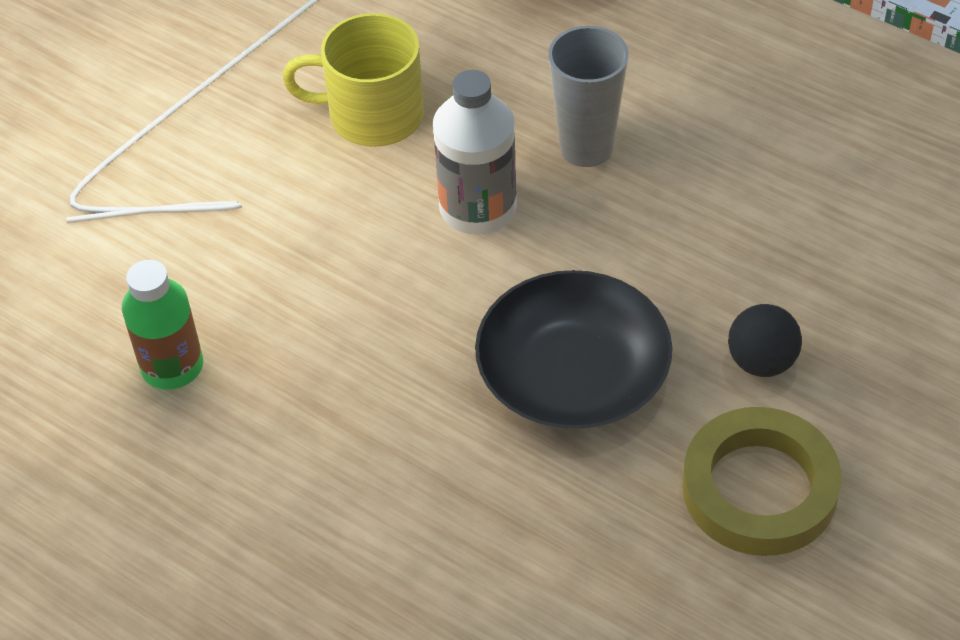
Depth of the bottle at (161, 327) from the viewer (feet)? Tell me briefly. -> Approximately 4.5 feet.
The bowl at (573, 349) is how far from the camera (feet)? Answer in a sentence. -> It's about 4.7 feet away.
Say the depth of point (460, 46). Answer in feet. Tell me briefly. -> Maybe 5.4 feet.
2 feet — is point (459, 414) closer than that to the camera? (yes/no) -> No
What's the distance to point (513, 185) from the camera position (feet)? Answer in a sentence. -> The camera is 4.9 feet from point (513, 185).
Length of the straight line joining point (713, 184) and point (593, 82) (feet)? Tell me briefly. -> About 0.5 feet.
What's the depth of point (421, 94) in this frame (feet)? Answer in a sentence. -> It's 5.2 feet away.
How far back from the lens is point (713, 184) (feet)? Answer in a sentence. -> Its depth is about 5.0 feet.
